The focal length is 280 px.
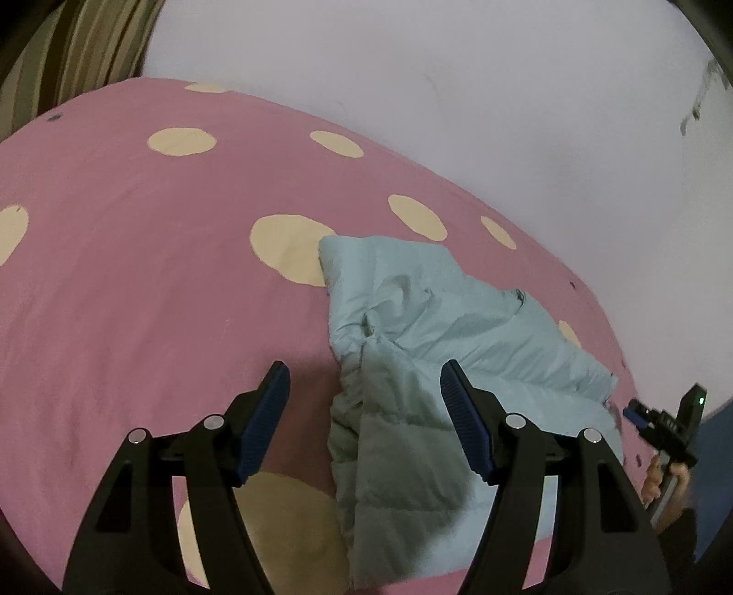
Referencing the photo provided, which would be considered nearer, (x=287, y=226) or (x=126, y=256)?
(x=126, y=256)

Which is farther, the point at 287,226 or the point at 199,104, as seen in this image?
the point at 199,104

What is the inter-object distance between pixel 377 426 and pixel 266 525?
0.320 feet

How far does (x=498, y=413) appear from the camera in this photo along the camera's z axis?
81mm

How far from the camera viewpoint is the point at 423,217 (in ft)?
1.51

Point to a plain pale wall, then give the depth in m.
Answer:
[458, 92], 0.522 m

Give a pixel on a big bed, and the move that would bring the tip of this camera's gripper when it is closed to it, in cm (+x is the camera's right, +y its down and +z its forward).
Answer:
(138, 284), offset (-18.1, -4.4, 3.9)

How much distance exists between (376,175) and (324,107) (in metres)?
0.29

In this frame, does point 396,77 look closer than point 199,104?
No

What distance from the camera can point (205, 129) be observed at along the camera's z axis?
351 mm

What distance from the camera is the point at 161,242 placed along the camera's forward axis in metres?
0.20

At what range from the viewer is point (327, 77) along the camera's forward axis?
523 millimetres

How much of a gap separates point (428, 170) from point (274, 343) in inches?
24.56

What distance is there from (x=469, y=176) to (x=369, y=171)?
1.133ft

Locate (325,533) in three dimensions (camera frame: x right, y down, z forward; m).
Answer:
(-0.026, 0.148, 0.129)

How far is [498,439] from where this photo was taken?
0.233 feet

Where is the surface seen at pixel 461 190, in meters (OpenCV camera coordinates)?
(0.255, -0.288, 0.696)

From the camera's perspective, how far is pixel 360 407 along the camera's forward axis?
17.5 cm

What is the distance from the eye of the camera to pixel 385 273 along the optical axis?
9.72 inches

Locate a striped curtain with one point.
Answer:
(87,51)
